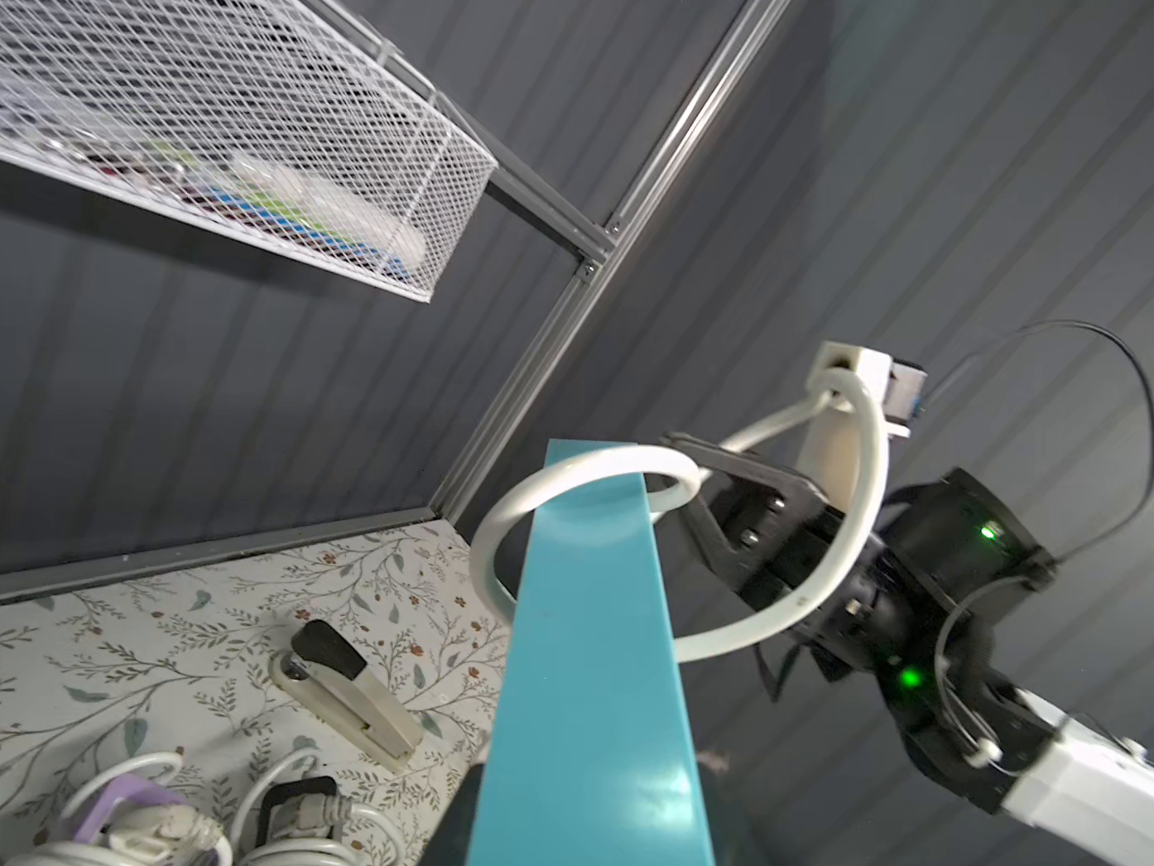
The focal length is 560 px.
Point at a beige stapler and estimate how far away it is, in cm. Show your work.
Location: (322, 672)
Endpoints: (291, 646), (417, 745)
Span in pixels = sqrt((417 - 291)**2 + (745 - 646)**2) = 160 px
Physical span ~ 13.9 cm
Distance = focal length * physical span / span in pixels = 560 * 13.9 / 160 = 48.6 cm
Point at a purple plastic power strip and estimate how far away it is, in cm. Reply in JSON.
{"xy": [129, 790], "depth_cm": 33.1}
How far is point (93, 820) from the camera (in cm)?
30.9
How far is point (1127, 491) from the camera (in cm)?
55.7
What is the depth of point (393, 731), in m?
0.50
